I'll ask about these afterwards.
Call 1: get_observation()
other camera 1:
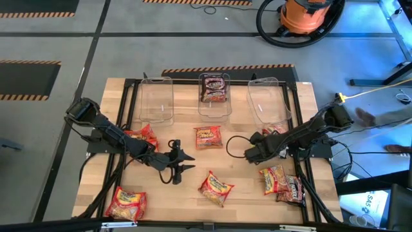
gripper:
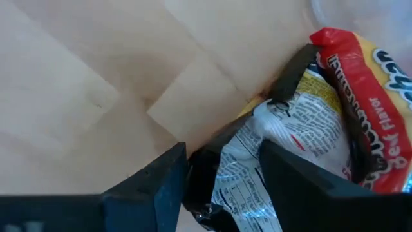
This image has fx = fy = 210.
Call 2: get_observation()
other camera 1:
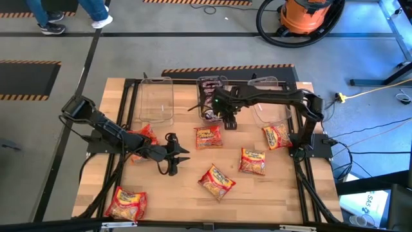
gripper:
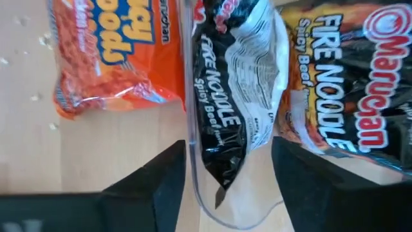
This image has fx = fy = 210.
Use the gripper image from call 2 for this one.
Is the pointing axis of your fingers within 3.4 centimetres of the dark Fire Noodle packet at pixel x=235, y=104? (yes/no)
yes
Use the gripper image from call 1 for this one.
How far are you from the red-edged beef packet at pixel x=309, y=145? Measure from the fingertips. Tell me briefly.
Something like 4.0 centimetres.
